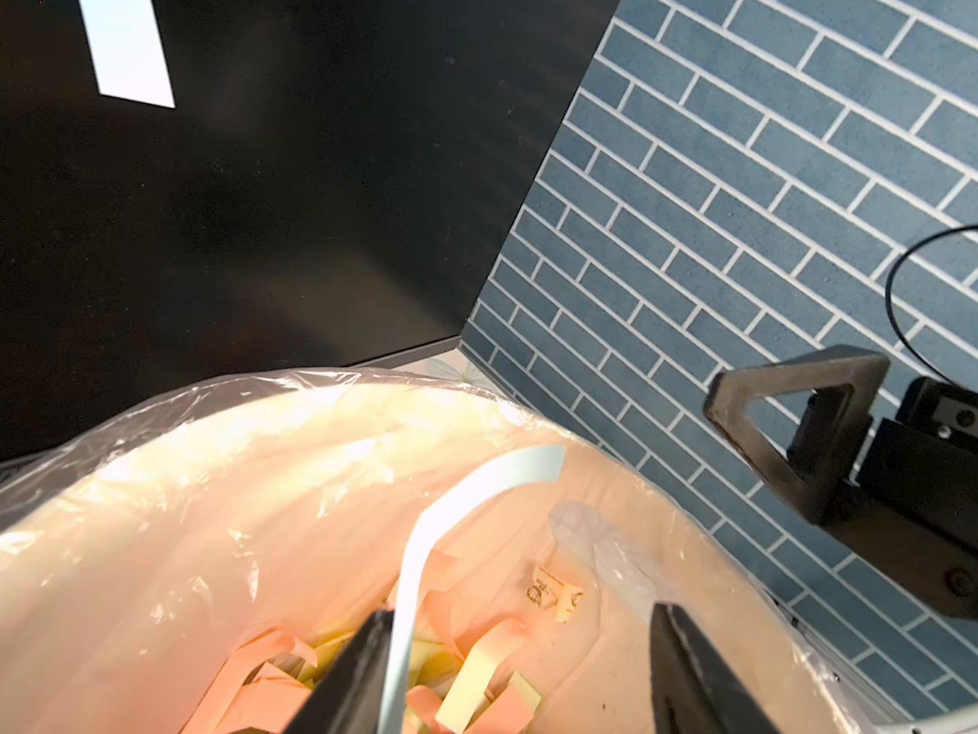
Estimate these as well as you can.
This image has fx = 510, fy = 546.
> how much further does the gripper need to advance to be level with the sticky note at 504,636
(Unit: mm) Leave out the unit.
108
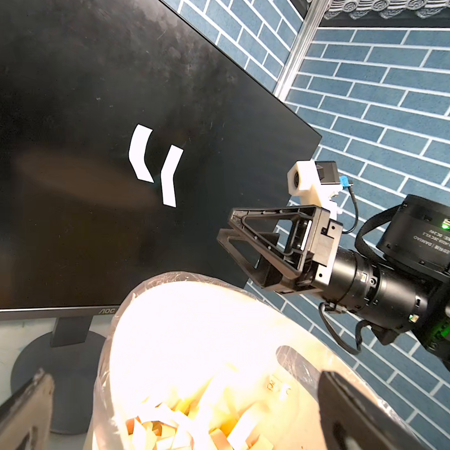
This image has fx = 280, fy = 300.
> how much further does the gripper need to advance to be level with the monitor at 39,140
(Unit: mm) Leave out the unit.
204
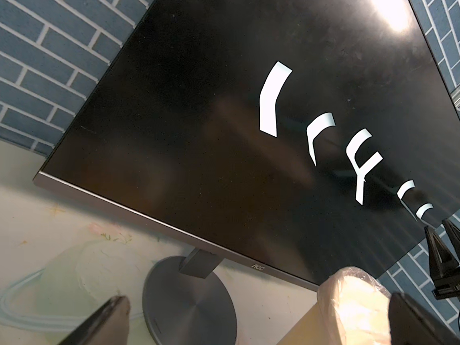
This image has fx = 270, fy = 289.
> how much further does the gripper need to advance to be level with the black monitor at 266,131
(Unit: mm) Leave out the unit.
210
